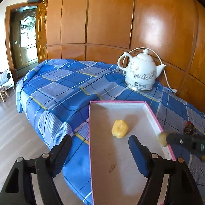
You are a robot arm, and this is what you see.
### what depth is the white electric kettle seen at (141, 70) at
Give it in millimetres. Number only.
374

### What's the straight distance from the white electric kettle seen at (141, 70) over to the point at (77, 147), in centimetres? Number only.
37.1

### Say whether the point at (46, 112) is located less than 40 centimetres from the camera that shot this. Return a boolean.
True

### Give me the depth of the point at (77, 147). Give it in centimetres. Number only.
20.4

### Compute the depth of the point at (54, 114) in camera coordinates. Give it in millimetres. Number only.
256

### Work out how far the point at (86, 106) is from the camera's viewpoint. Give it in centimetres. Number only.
28.3

